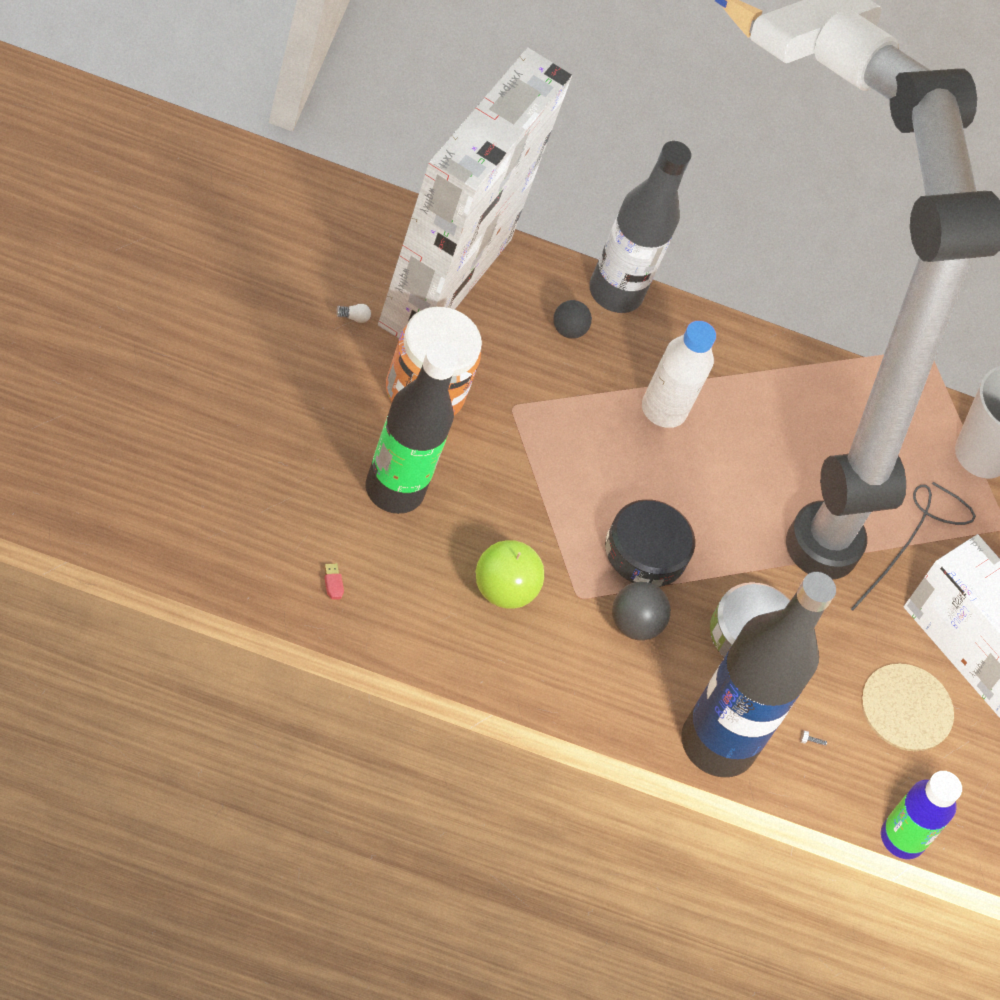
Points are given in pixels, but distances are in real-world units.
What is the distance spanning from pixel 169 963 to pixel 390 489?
21.19 inches

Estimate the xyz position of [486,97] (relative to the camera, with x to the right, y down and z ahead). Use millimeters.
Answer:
(-13, -385, 2550)

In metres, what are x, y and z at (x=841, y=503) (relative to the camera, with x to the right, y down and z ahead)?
(0.328, 0.003, 2.564)

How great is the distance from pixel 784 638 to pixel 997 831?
0.37 m

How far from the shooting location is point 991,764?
102.50 inches

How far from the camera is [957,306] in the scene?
4154 mm

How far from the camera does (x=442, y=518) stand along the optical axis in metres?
2.61

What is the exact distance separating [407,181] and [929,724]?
5.555ft

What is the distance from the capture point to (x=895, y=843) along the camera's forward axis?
2512mm

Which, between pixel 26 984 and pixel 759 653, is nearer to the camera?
pixel 759 653

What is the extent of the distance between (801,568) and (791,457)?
13.6cm

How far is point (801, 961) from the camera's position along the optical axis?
2.31m

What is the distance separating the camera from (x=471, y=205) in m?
2.51

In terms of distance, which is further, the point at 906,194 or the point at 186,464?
the point at 906,194

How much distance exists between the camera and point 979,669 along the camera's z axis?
262.4 centimetres

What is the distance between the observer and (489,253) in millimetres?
2743

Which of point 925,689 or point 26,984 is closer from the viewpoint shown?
point 925,689
